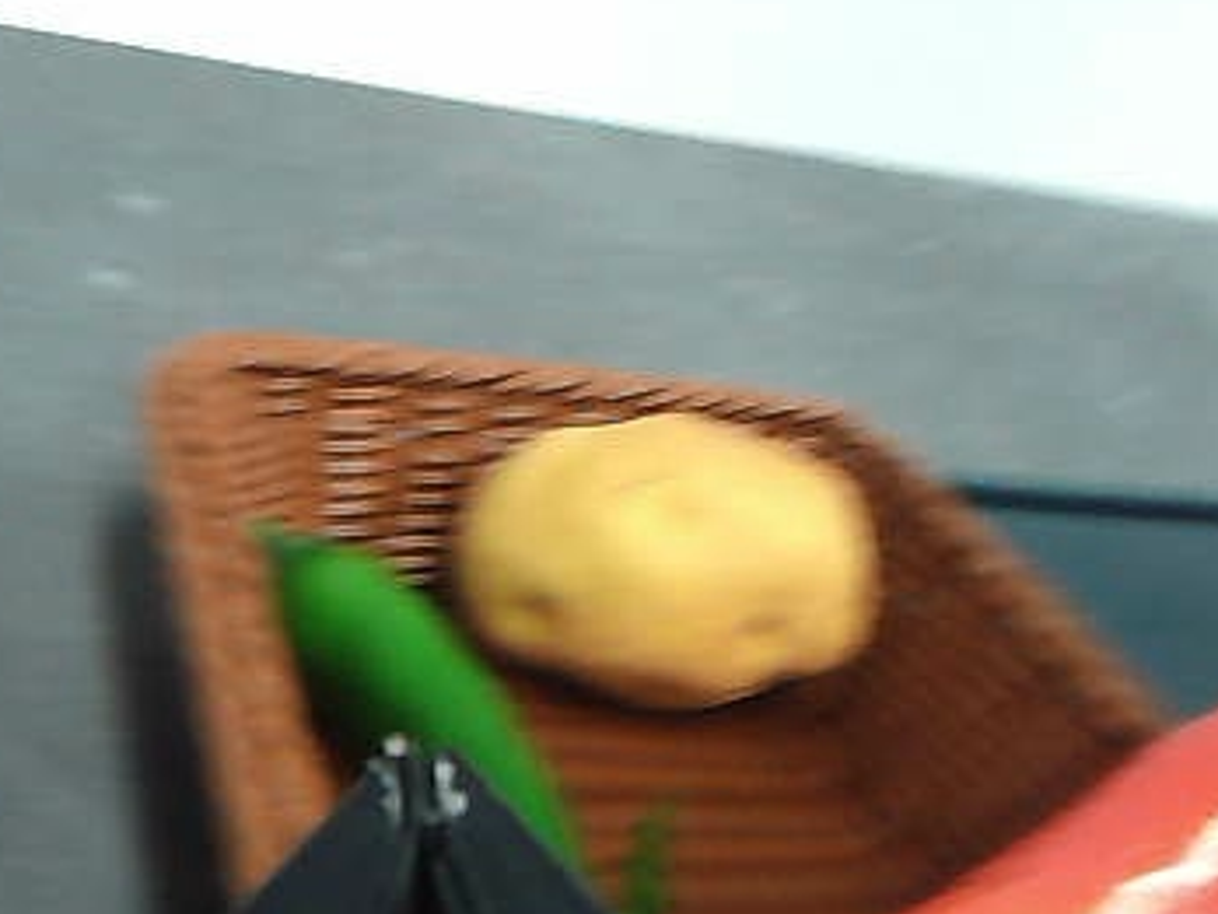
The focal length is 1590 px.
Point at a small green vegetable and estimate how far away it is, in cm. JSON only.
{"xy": [414, 677], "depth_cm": 30.6}
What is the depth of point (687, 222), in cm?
73.5
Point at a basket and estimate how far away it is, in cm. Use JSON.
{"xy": [330, 428], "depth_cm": 37.3}
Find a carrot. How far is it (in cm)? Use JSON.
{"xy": [1132, 873], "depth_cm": 25.8}
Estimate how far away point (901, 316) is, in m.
0.697
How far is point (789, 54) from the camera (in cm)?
85.2
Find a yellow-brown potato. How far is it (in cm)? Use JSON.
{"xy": [666, 558], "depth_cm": 33.3}
